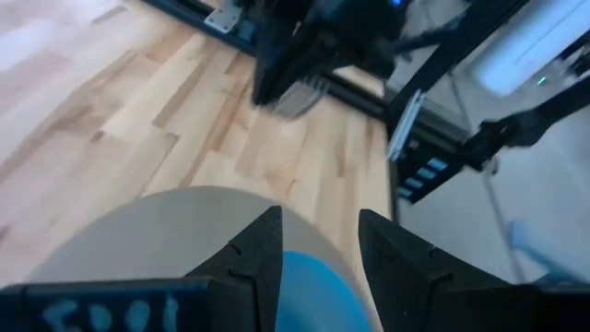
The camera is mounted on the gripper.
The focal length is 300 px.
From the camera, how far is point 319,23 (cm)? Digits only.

22.6

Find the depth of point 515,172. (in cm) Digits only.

275.2

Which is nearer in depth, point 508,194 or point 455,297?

point 455,297

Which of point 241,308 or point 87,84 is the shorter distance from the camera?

point 241,308

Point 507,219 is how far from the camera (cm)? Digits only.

221.9

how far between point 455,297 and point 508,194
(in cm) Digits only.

296.4

